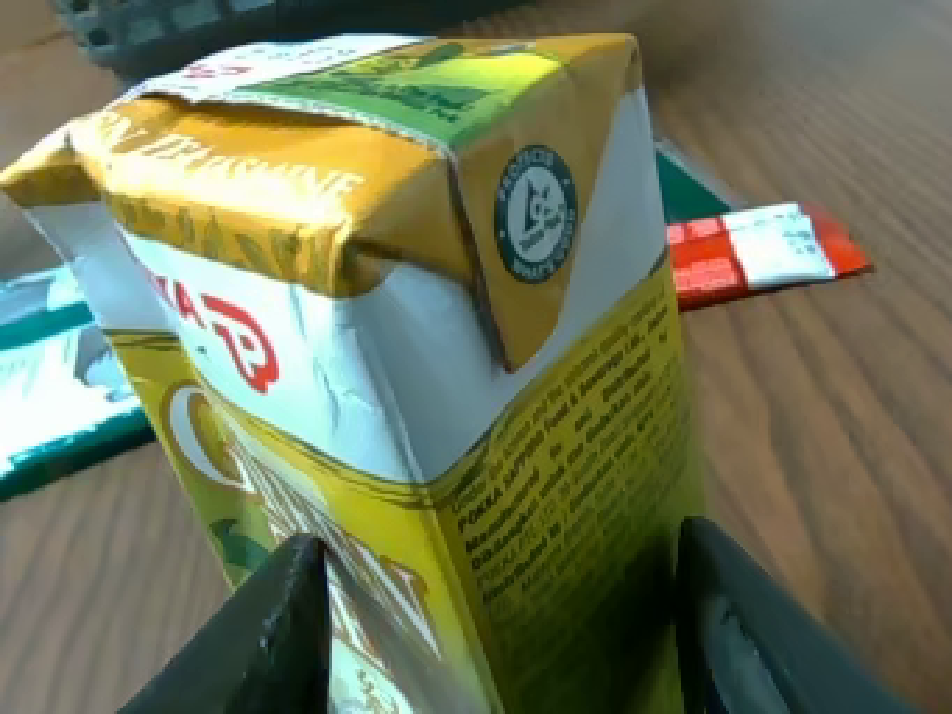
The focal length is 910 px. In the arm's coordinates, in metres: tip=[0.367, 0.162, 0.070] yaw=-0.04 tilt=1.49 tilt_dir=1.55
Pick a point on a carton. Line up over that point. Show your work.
Carton: at (353, 218)
Where the gripper would land: (480, 607)
Error right in the picture ≈ 0.005 m (as if seen from straight overhead; perspective puts the point's pixel left of the landing spot)
Error up in the picture ≈ -0.014 m (as if seen from straight overhead; perspective puts the point's pixel above the landing spot)
Picture right, in the arm's axes = (cos(yaw), sin(yaw)) = (cos(-0.04), sin(-0.04)) = (0.999, -0.040)
Picture up, in the arm's axes = (-sin(yaw), cos(yaw)) = (0.040, 0.999)
Move = error right * picture right + error up * picture up = 0.005 * (0.999, -0.040) + (-0.014) * (0.040, 0.999) = (0.004, -0.014) m
New position = tip + move = (0.367, 0.162) + (0.004, -0.014) = (0.371, 0.148) m
Distance to move = sqrt(0.004^2 + (-0.014)^2) = 0.015 m
Lined up before the move (within 0.02 m)? 0.015 < 0.02, so yes
